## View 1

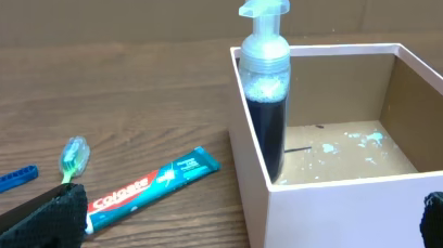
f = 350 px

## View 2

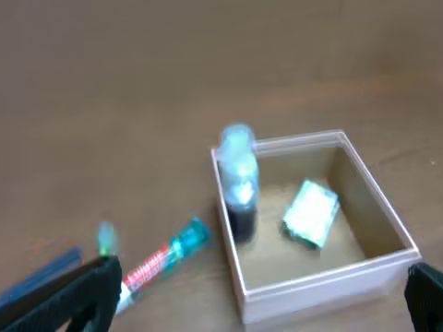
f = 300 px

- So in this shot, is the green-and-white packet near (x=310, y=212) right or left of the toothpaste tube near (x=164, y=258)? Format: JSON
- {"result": "right"}
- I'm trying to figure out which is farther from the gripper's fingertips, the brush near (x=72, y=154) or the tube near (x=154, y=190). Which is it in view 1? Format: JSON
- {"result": "brush"}
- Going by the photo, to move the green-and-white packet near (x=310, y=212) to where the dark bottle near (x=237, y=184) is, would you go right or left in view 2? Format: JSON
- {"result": "left"}
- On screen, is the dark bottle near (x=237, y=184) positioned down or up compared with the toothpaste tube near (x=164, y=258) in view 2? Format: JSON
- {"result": "up"}
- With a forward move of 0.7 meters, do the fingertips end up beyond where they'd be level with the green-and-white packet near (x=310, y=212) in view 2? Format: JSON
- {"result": true}
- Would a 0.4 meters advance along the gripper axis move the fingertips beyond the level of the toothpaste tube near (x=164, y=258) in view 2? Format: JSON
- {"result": true}
